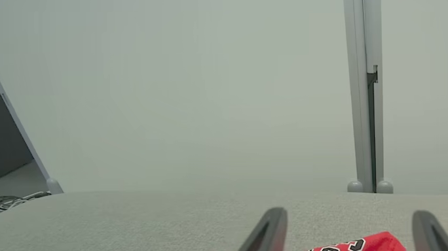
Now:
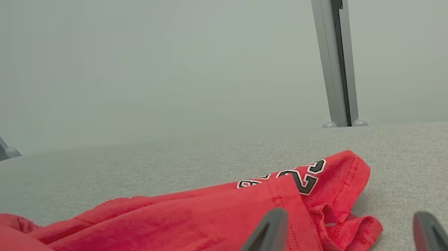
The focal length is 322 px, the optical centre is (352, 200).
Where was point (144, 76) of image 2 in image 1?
[188, 126]
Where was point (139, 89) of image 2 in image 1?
[181, 138]
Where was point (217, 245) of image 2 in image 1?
out of view
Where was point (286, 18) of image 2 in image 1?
[325, 87]
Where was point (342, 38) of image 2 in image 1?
[374, 108]
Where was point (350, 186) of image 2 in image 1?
out of view
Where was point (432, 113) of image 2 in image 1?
out of view
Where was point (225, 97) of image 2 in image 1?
[260, 151]
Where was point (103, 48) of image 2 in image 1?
[155, 99]
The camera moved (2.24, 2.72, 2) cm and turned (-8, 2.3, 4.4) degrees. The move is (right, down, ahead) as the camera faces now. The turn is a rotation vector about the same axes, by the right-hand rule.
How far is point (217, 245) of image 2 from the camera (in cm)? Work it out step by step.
Same point in image 1: out of view, so can't triangulate
Estimated depth: about 19.7 cm
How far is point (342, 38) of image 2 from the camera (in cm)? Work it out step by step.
Same point in image 1: (374, 108)
Lens distortion: small
Without the rotation = (374, 108) rotated by (8, -2.3, -4.4) degrees = (353, 56)
Shift in y = 56 - 38 = 18 px
Pixels from centre = 56 - 200 = -144 px
Depth = (focal length * move down - pixels from centre * move ahead) / shift = (322 * 2.72 - (-144) * 2) / 18 = (875.84 - (-288)) / 18 = 1163.84 / 18 = 64.7 cm
